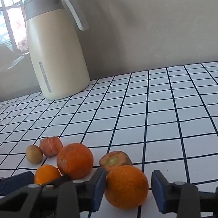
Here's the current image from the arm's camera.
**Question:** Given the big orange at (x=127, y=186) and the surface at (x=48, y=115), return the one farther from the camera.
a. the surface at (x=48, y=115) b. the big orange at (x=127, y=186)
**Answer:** a. the surface at (x=48, y=115)

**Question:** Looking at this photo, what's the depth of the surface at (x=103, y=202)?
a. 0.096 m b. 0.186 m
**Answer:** b. 0.186 m

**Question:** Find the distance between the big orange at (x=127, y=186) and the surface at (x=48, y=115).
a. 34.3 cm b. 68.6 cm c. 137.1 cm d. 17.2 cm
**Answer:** a. 34.3 cm

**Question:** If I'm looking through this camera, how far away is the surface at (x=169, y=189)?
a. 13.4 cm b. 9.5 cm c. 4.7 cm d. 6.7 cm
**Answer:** b. 9.5 cm

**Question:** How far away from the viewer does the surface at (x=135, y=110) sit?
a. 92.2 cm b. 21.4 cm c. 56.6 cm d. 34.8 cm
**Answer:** d. 34.8 cm

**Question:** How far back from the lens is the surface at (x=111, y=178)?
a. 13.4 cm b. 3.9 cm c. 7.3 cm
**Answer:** a. 13.4 cm

